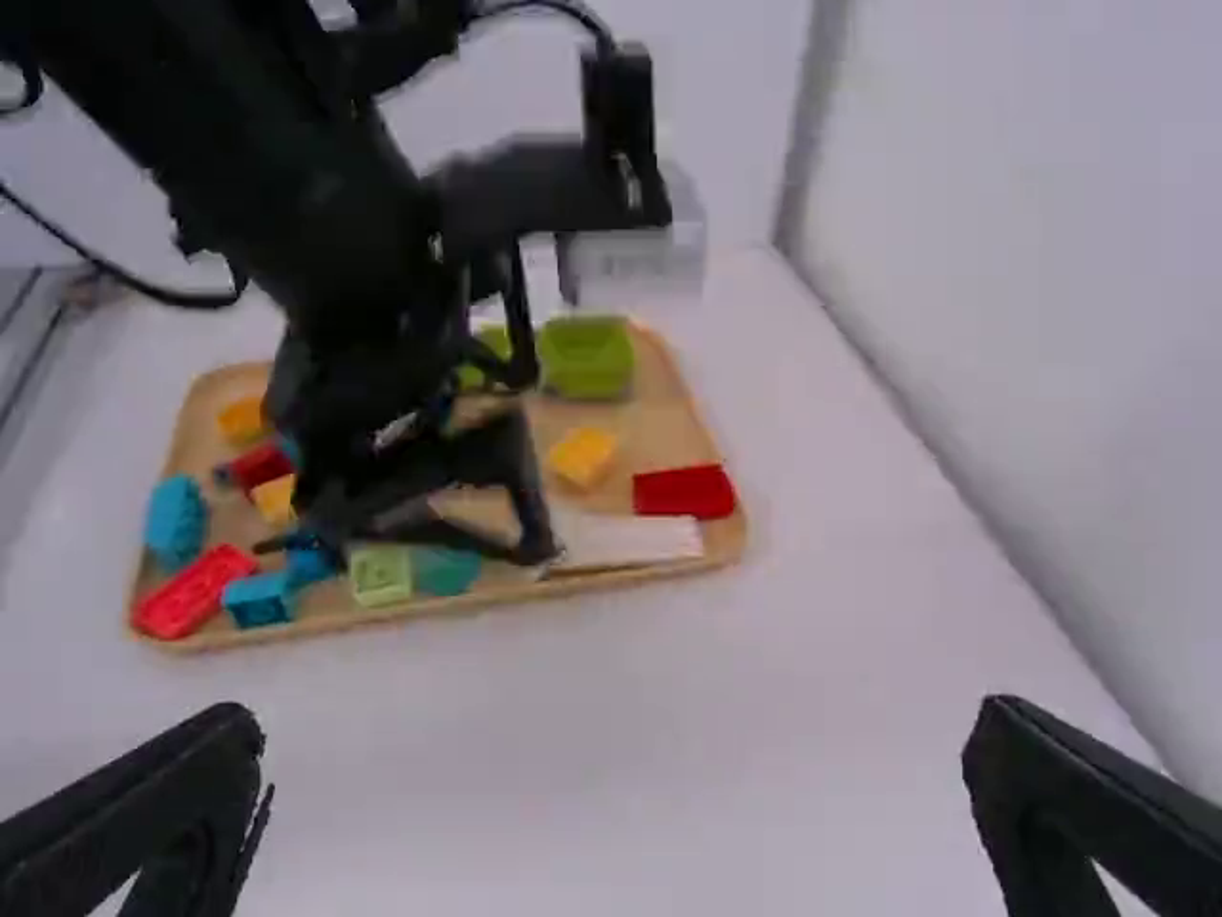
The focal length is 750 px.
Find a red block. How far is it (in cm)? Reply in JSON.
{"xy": [684, 493], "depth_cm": 49.9}
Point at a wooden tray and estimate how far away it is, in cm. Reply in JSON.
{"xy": [424, 608], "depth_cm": 44.1}
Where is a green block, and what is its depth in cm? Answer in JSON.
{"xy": [587, 358], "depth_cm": 60.4}
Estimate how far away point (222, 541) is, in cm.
48.0
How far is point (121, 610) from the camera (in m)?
0.443
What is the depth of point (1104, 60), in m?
0.412
